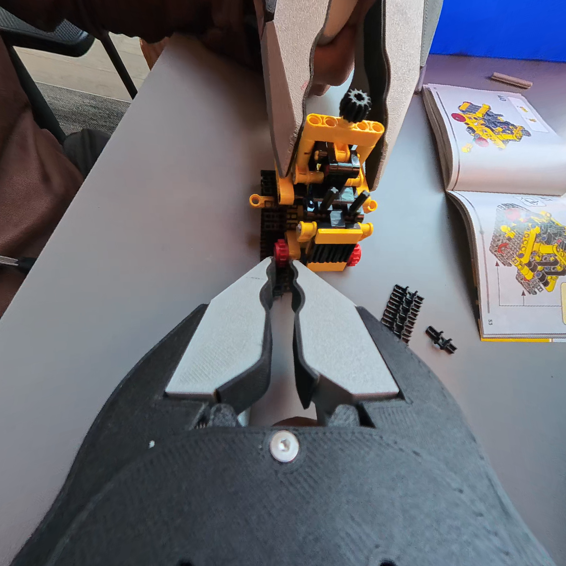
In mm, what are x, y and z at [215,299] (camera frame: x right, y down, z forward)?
(-28, 7, 99)

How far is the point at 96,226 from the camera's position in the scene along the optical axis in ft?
0.545

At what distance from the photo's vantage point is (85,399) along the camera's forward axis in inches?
5.27

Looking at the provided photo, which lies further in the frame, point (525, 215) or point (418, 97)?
point (418, 97)

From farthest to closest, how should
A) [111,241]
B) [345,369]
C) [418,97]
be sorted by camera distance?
[418,97] → [111,241] → [345,369]

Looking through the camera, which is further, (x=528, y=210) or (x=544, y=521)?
(x=528, y=210)

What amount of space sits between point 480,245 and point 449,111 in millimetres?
129

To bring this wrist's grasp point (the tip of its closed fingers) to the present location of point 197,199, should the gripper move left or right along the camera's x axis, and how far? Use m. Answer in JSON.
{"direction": "left", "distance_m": 0.063}

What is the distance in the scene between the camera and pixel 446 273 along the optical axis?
172mm

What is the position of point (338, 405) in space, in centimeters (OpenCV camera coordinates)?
(1.5, 3.4, 6.6)

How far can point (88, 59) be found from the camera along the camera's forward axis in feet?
4.025

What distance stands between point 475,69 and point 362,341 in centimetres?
33.6

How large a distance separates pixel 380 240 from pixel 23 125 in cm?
37.3

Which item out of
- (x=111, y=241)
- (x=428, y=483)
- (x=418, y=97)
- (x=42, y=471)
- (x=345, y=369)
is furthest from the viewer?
(x=418, y=97)

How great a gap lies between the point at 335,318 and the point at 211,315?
0.047 metres

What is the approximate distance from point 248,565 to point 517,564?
0.136ft

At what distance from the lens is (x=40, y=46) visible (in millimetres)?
305

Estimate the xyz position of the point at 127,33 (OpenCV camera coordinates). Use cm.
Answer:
(-16.2, -25.9, 24.7)

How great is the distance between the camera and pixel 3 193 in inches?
8.49

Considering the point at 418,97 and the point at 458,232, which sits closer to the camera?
the point at 458,232

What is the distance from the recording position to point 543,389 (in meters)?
0.151

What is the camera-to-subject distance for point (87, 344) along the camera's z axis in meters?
0.143

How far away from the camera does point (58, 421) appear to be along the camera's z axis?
5.11 inches

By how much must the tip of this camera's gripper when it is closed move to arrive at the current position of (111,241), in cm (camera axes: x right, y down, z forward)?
(-11.8, -1.5, 1.1)

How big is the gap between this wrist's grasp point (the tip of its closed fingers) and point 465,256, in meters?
0.139

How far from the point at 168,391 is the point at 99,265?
0.137 metres

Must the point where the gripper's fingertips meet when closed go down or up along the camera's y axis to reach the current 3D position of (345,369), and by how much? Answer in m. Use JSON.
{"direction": "down", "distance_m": 0.040}
